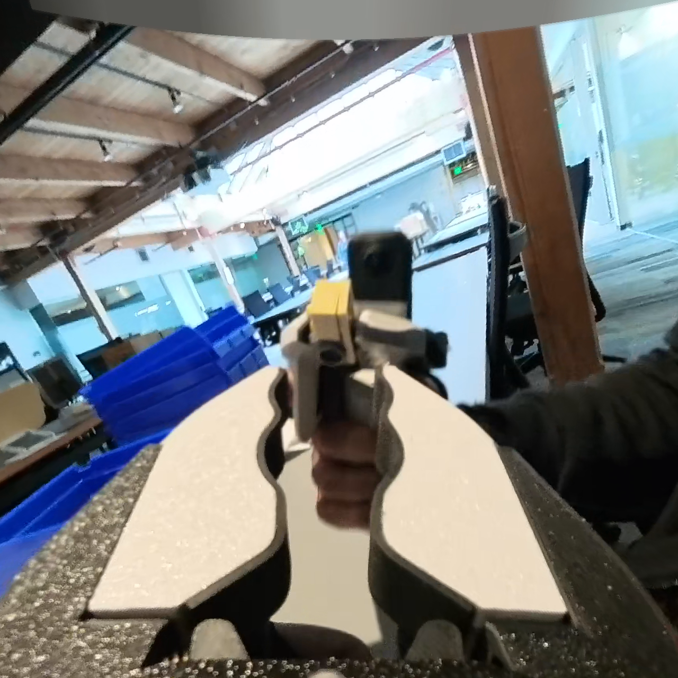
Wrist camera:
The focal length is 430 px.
Prompt: What depth does the camera see point <652, 568> at?
Response: 0.178 m

Prompt: Determine the distance from point <433, 336> to point <625, 216>.
Response: 5.662 m

Prompt: What distance is point <502, 56> from the camera at?
Response: 1.450 m

Prompt: If I'm looking through this camera, how far away is point <36, 121>?
Response: 4.418 m

